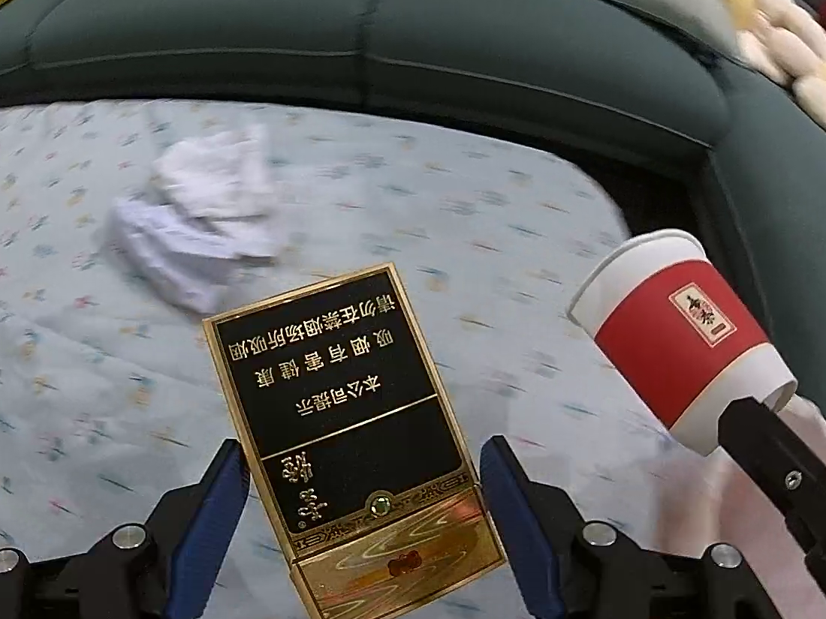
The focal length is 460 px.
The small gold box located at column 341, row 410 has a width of 5.4 centimetres.
